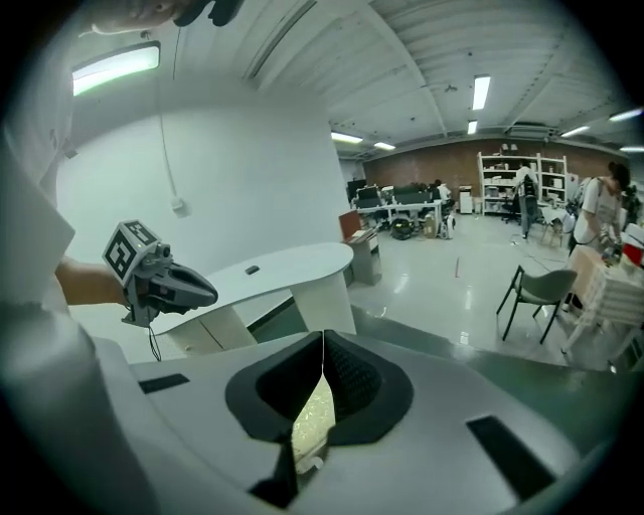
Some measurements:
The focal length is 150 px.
Prompt: Depth estimate for point <316, 139>, please.
Response: 1.59 meters

Prompt: Where along the depth axis is point <327, 151>, counting from the camera?
Response: 1.73 meters

Prompt: What is the distance between the camera and point <303, 168>?
Response: 1.52 meters

Prompt: Okay, point <391, 316> versus point <400, 225>: which one's closer to the camera?
Response: point <391, 316>

Prompt: Check whether the distance from the camera to point <284, 133> exceeds 0.8 meters.
Response: yep

